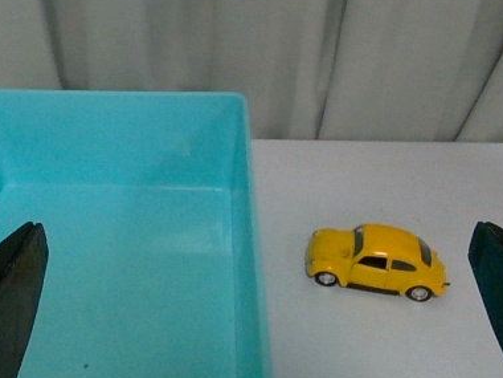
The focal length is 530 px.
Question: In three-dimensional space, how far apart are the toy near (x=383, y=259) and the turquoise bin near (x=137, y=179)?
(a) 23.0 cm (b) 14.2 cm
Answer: a

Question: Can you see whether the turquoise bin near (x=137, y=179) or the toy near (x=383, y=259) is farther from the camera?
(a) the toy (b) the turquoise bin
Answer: b

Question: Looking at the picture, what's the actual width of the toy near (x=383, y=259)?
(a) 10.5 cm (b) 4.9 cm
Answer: b

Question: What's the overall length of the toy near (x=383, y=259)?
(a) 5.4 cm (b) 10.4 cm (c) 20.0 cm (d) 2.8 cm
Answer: b

